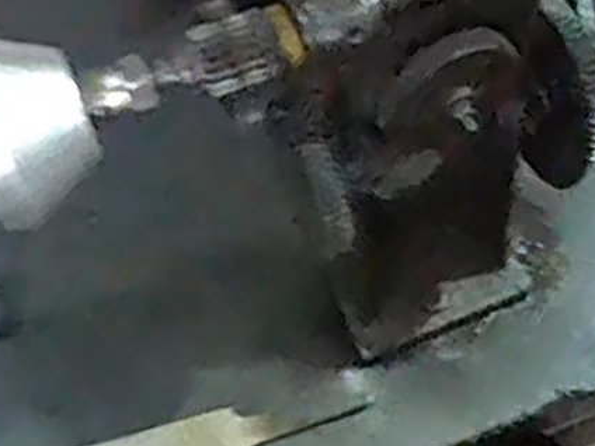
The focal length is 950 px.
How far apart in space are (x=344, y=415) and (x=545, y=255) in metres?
0.12

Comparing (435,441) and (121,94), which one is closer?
(121,94)

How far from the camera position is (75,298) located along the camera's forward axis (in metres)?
0.41

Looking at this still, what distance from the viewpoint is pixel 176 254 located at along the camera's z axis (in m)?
0.41

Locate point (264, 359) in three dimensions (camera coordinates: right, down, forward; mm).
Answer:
(-14, 57, 403)

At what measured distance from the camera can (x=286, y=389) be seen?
15.42 inches

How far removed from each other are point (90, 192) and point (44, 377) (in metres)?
0.08

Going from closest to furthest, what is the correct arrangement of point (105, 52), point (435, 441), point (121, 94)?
point (121, 94)
point (435, 441)
point (105, 52)

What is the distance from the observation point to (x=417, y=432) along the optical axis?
0.39m

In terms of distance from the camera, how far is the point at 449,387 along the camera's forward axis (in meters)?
0.39

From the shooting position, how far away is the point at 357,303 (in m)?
0.41

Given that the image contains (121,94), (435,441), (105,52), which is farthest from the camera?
(105,52)

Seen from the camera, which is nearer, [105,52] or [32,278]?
[32,278]

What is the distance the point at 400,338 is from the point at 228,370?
7.3 centimetres

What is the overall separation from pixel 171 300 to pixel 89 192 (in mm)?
58

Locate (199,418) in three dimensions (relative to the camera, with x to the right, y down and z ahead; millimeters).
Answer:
(-38, 77, 383)

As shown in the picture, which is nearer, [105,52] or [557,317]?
[557,317]

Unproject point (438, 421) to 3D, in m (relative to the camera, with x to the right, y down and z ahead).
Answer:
(0.058, 0.082, 0.388)

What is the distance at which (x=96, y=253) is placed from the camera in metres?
0.41

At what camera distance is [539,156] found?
36.4 centimetres

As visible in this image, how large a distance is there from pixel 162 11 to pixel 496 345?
0.32m

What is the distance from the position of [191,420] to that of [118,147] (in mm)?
120

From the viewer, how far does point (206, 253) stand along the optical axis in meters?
0.41
